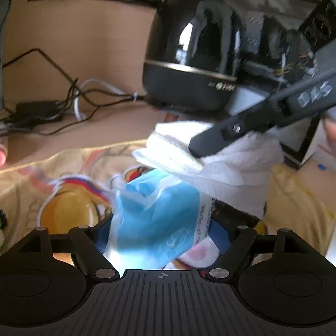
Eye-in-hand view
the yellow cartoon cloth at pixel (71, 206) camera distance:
20 cm
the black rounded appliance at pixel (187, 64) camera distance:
31 cm
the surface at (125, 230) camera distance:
10 cm
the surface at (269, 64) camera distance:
41 cm
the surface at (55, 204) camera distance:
19 cm
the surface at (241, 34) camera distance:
31 cm
